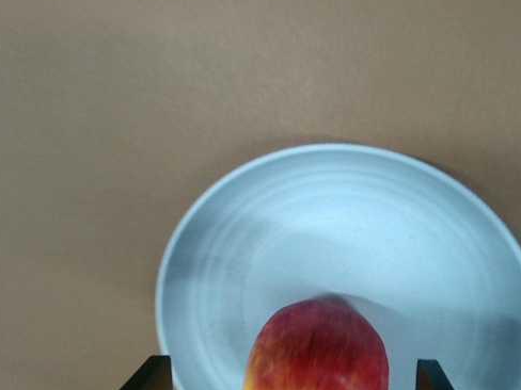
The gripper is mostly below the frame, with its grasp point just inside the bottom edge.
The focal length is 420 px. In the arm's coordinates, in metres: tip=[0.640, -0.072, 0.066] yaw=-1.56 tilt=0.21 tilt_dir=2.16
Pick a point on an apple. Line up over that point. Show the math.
Apple: pixel (315, 380)
Spot straight below the gripper: (300, 369)
Error right in the picture ≈ 0.007 m
Error up in the picture ≈ -0.004 m
Picture right, in the arm's axes = (cos(yaw), sin(yaw)) = (cos(-1.56), sin(-1.56)) = (0.011, -1.000)
Picture up, in the arm's axes = (-sin(yaw), cos(yaw)) = (1.000, 0.011)
Move = error right * picture right + error up * picture up = 0.007 * (0.011, -1.000) + (-0.004) * (1.000, 0.011) = (-0.004, -0.007) m
Goal = tip + move = (0.640, -0.072) + (-0.004, -0.007) = (0.636, -0.079) m
Length of the move = sqrt((-0.004)^2 + (-0.007)^2) = 0.008 m
Lined up already (within 0.02 m)? 0.008 < 0.02, so yes
